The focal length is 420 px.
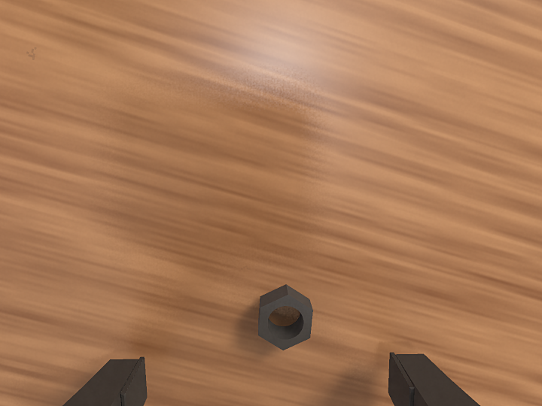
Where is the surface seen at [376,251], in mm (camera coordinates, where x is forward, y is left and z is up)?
(108, -27, -12)

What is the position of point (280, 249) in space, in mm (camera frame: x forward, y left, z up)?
(106, -2, -12)

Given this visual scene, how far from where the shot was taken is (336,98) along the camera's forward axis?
100 millimetres

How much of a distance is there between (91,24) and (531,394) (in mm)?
148

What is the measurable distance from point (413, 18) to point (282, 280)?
0.070m

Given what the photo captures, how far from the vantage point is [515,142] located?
104 mm

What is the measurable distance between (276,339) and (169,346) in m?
0.029

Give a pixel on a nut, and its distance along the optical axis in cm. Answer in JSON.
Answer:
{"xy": [289, 331], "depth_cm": 10.7}

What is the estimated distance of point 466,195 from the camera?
10.6 cm

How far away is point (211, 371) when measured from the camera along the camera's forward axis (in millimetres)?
112

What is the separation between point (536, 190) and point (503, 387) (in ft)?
0.182

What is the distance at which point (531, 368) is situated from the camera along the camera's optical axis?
0.116 meters

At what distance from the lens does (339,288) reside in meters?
0.109

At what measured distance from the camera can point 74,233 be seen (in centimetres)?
10.3

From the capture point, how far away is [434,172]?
0.104m
